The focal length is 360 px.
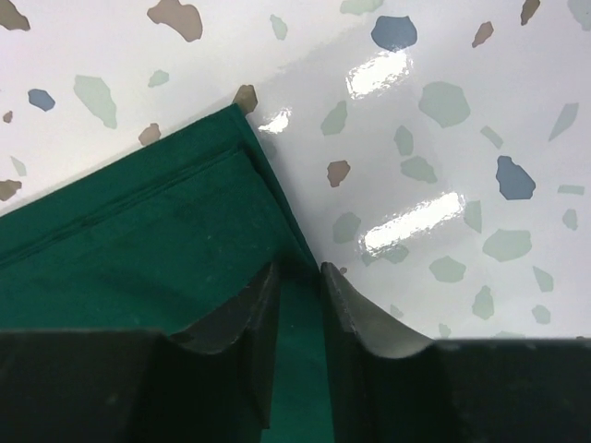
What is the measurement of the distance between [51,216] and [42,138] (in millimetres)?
31

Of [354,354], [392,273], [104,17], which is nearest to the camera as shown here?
[354,354]

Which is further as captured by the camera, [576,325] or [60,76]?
[576,325]

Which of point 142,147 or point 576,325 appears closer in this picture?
point 142,147

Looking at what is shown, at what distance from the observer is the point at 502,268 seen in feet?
0.511

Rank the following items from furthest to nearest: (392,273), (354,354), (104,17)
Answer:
(392,273)
(104,17)
(354,354)

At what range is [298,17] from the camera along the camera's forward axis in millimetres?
127

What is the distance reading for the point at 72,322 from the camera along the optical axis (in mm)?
160

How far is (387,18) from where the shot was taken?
0.414 ft

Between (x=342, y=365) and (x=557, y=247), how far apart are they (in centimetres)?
12.3

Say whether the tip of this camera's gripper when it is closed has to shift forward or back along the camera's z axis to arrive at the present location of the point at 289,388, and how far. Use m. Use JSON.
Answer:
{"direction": "forward", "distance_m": 0.023}

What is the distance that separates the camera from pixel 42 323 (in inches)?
6.30

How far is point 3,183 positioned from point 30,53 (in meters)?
0.054

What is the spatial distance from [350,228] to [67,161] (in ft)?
0.385

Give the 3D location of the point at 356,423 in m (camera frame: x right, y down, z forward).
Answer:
(0.010, 0.037, 0.067)

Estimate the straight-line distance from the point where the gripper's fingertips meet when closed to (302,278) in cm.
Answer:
0.7

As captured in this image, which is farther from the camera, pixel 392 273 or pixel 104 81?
pixel 392 273

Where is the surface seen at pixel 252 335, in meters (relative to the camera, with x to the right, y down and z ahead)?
(-0.011, 0.023, 0.078)

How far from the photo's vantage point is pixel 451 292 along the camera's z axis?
16.0 cm

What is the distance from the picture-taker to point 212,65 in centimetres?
13.2

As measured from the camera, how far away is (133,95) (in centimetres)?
13.6

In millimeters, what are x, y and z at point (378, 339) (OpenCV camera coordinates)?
(15, 23, 73)

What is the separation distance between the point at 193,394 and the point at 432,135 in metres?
0.125

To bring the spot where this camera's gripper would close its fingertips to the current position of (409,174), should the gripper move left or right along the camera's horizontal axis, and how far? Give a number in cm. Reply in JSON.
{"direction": "right", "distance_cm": 4.4}

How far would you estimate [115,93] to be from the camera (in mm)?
136

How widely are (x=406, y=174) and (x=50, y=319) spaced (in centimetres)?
16.6

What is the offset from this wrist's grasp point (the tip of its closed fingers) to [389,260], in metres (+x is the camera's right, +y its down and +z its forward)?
(0.038, -0.004, 0.006)
